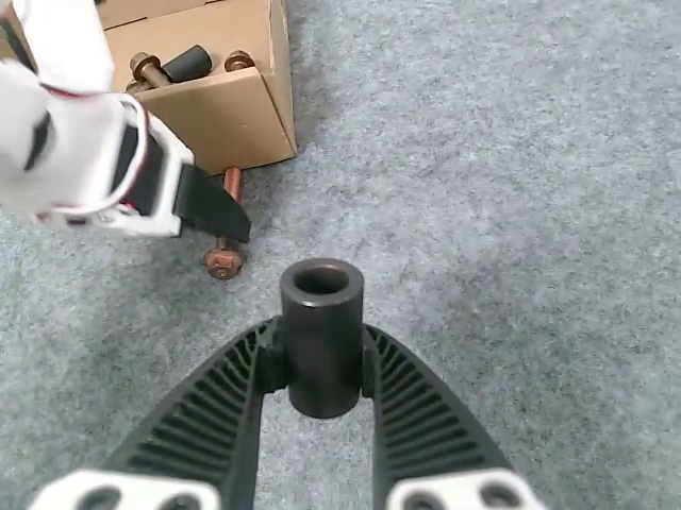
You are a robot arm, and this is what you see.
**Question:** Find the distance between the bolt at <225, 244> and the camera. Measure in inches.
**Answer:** 10.3

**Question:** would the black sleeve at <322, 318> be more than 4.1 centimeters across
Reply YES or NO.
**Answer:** NO

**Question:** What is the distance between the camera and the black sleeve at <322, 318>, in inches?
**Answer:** 4.4

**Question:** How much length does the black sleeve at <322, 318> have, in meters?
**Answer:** 0.043

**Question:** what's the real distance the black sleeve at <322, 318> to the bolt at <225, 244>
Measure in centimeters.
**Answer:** 16.5

